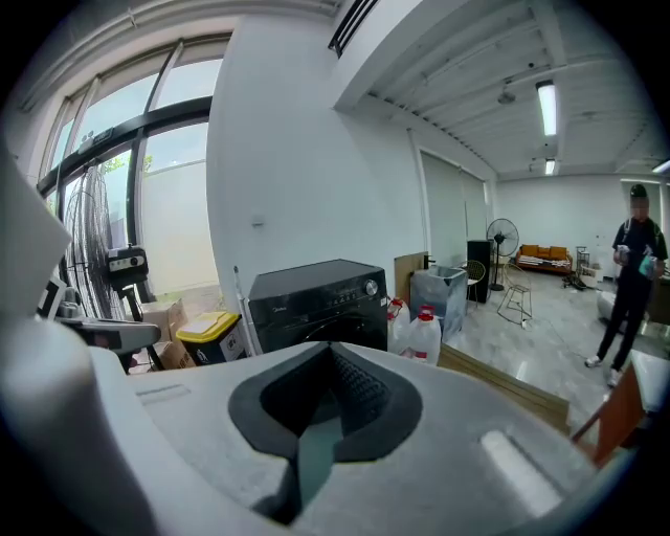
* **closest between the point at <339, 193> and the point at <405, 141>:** point at <339, 193>
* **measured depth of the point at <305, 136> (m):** 1.16
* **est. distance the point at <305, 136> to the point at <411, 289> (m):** 1.97
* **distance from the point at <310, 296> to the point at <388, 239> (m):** 1.33
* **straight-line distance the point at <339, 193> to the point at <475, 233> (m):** 3.68
